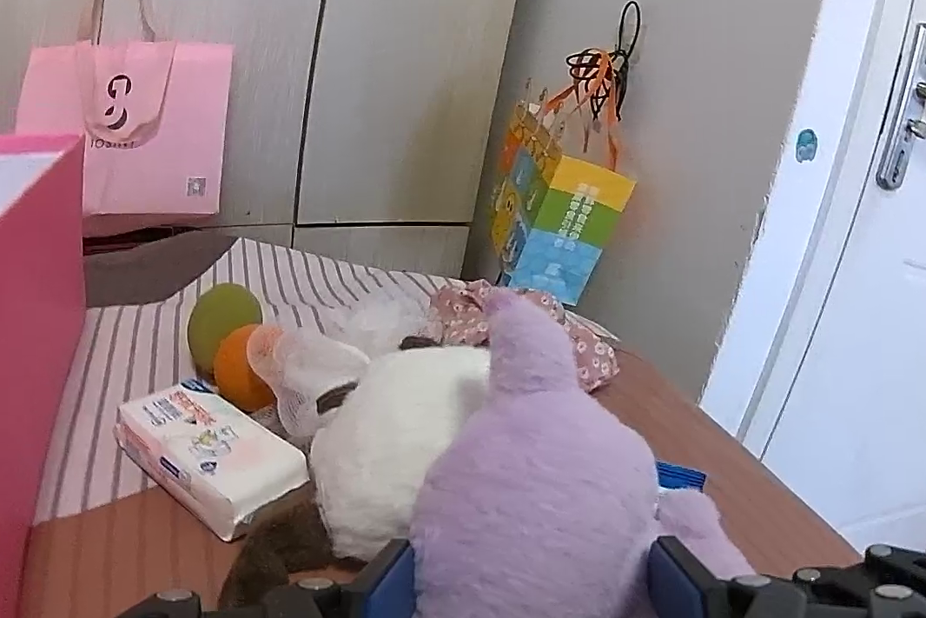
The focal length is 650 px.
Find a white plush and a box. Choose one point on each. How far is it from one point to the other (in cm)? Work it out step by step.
White plush: at (408, 406), depth ≈ 20.2 cm
Box: at (186, 437), depth ≈ 22.0 cm
Gap in the image plane ≈ 9.2 cm
Depth gap = 22.0 - 20.2 = 1.8 cm
Distance = √(gap in the image plane² + depth gap²) = √(9.2² + 1.8²) = 9.4 cm
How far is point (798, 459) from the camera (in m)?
0.88
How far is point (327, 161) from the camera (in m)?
0.99
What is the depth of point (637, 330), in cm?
82.9
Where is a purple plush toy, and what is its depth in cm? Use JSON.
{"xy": [539, 520], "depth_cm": 14.7}
